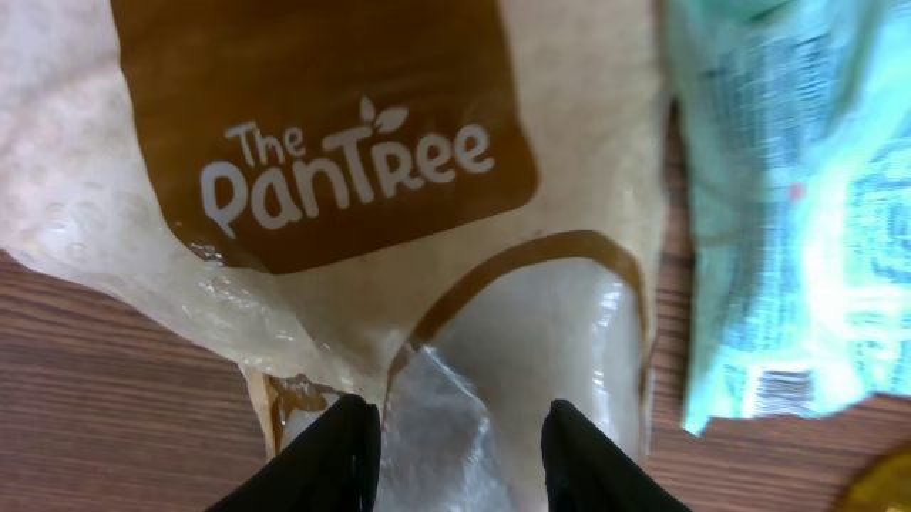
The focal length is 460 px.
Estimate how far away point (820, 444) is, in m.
0.15
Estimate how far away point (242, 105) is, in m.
0.11
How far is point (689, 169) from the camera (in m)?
0.12
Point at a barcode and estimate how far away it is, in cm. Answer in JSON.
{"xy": [776, 387], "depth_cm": 14.1}
